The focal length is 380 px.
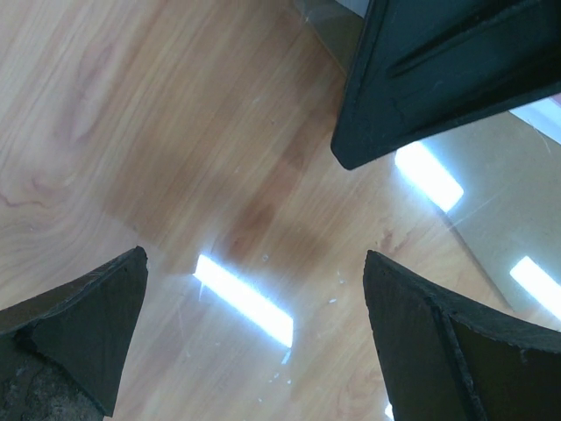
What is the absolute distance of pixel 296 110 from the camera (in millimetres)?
176

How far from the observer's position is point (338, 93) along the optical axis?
0.580ft

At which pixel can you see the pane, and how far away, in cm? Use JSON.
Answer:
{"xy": [538, 203], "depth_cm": 18.9}

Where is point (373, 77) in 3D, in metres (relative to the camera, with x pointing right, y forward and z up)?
(0.028, 0.115, 0.040)

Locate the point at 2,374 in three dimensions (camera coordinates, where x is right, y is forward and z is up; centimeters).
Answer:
(-4.7, 6.0, -2.8)

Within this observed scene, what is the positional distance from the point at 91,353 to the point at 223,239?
0.093 metres

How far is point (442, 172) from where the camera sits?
0.604 feet

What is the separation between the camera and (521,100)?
0.339 feet

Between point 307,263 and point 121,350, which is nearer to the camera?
point 121,350

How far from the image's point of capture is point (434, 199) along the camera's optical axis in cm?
18.6

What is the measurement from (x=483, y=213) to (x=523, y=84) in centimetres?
9.8

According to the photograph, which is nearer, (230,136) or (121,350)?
(121,350)

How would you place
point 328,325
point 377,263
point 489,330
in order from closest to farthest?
point 489,330
point 377,263
point 328,325

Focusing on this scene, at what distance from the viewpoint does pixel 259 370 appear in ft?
0.635

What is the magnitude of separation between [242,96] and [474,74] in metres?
0.098

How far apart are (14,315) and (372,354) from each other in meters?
0.166

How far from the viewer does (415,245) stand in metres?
0.190

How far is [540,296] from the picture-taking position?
197 millimetres
